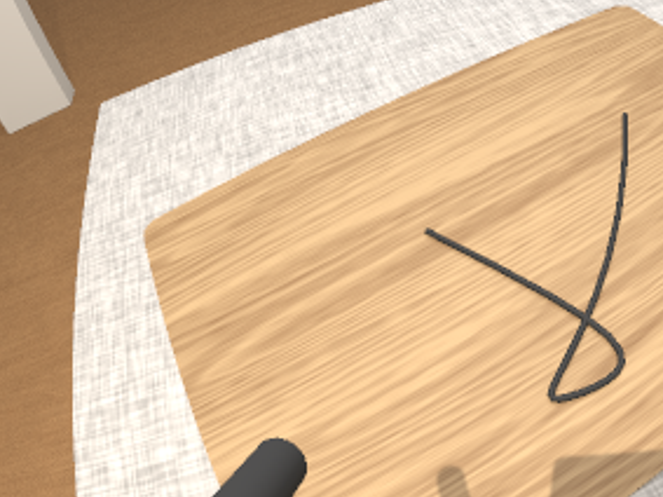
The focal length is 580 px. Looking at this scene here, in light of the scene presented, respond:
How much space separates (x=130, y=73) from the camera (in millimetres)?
2237

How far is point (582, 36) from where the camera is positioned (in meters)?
0.50

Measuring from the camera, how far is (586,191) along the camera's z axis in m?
0.38

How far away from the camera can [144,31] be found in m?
2.47

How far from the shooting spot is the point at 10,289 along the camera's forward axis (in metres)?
1.63

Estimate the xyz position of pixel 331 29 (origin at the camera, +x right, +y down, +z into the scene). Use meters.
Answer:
(-0.006, -0.240, 0.612)

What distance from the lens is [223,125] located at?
54.8 centimetres

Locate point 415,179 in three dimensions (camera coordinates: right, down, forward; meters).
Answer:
(0.064, -0.052, 0.435)

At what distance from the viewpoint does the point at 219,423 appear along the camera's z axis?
0.35 m

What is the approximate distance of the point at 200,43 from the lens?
2.23 metres

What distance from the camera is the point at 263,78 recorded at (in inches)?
22.91
